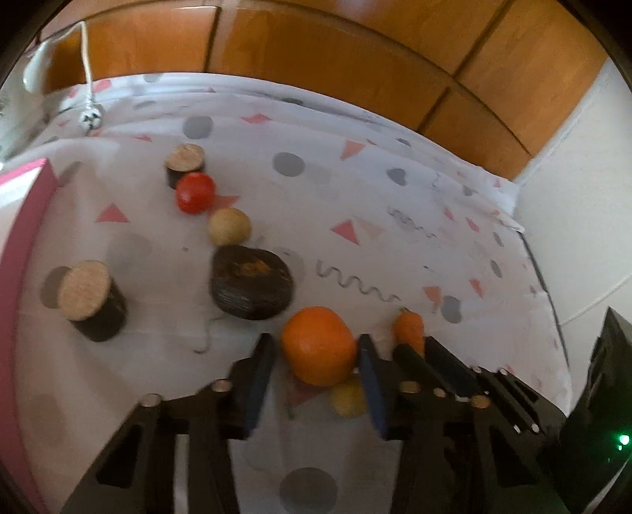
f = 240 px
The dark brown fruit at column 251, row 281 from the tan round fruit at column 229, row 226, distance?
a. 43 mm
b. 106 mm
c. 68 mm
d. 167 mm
a
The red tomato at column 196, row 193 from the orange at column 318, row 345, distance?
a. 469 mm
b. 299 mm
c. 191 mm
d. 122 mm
d
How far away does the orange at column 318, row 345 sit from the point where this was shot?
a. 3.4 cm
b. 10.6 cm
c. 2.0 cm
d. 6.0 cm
b
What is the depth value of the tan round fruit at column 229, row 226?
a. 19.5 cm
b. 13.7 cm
b
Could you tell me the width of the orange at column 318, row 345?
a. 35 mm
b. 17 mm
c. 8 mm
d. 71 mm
a
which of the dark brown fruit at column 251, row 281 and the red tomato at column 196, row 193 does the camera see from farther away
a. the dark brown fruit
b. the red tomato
b
